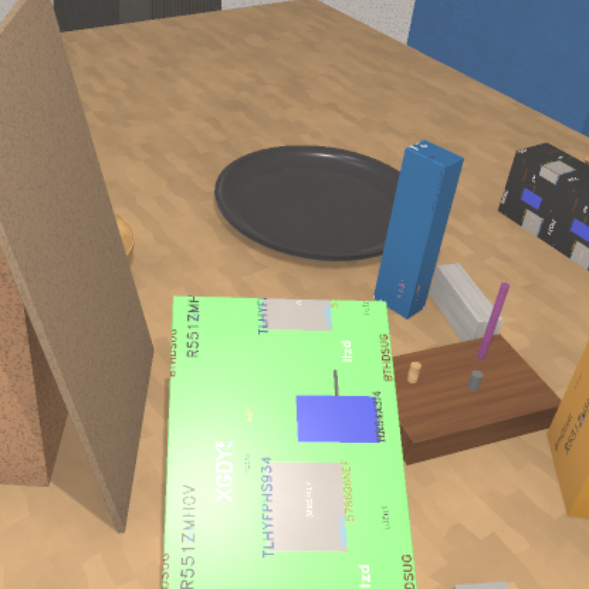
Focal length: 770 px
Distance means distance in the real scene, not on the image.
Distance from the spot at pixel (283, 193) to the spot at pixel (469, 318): 22.3 cm
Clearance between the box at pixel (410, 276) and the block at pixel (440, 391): 5.0 cm
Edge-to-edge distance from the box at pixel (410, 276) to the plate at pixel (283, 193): 2.4 cm
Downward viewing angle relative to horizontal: 38 degrees
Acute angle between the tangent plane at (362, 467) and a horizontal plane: 25 degrees
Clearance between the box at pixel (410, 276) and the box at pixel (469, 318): 1.1 cm
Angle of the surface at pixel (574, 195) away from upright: 1 degree
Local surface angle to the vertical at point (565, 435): 0 degrees
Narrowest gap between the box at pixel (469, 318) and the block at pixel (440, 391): 0.5 cm
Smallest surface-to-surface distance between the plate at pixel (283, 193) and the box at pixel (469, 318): 4.4 cm
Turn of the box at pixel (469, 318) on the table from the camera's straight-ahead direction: 22 degrees
